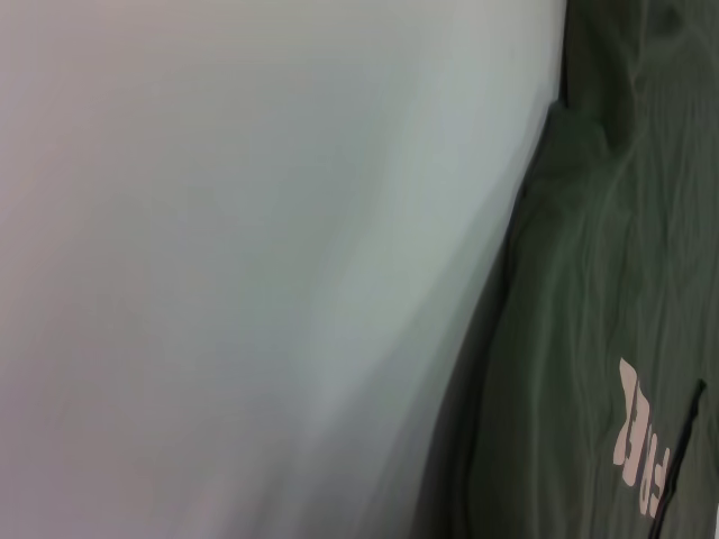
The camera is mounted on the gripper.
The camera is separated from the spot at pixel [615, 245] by 13 in.
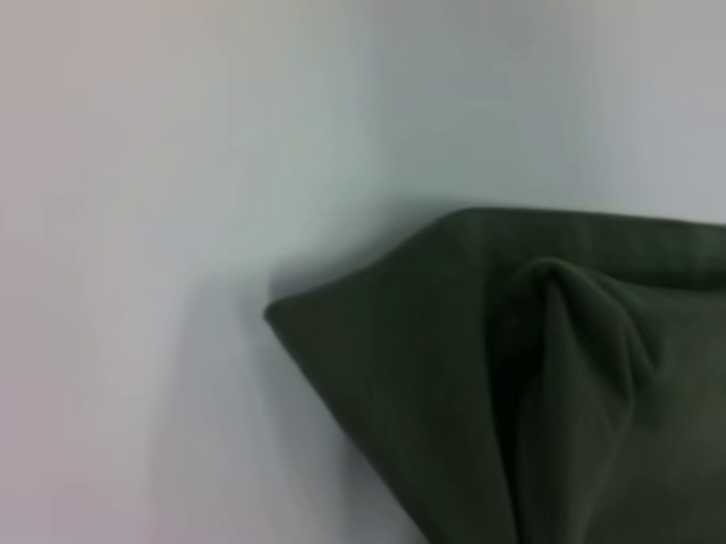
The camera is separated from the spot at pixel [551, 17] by 11 in.
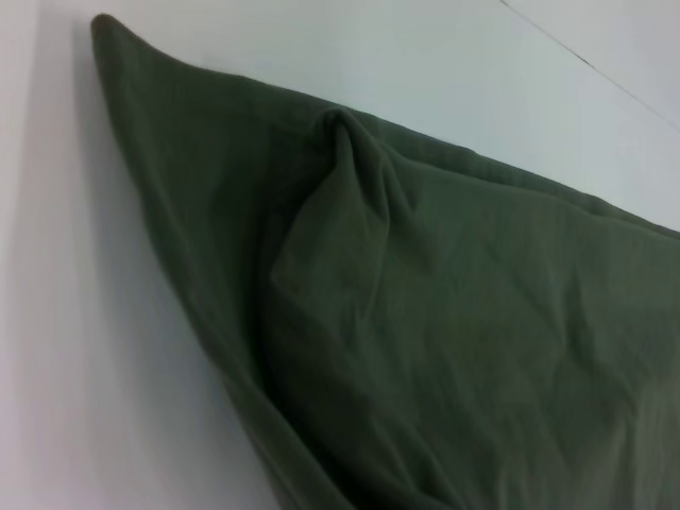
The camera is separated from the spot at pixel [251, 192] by 10 in.
